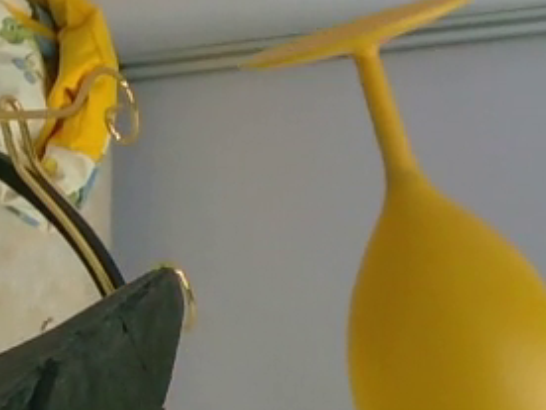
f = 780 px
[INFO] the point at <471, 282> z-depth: 23 cm
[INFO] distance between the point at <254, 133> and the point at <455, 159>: 26 cm
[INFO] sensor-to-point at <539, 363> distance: 23 cm
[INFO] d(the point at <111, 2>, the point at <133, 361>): 83 cm
